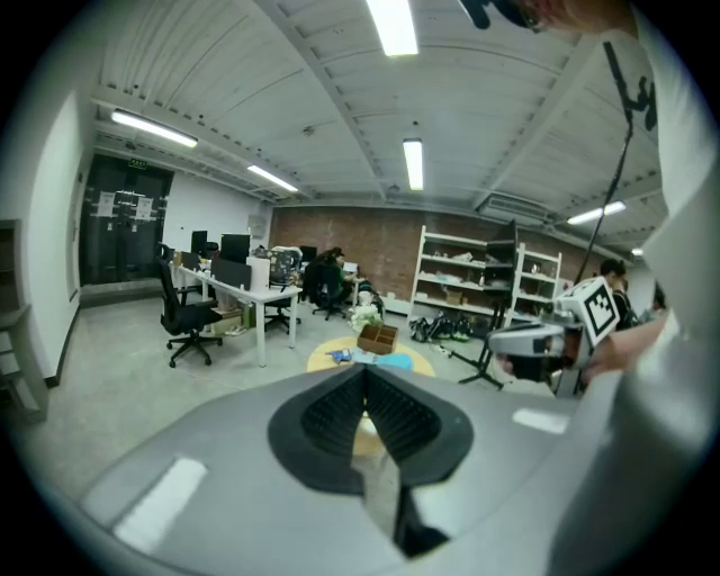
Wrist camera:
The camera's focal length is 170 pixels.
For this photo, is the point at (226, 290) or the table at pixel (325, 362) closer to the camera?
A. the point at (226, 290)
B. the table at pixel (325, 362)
B
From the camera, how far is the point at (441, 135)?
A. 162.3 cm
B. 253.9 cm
A
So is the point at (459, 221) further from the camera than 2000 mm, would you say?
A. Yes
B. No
A
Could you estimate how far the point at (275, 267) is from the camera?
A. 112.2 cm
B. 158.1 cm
B
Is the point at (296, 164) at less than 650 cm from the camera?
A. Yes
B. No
A
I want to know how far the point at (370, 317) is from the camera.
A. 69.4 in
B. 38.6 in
B
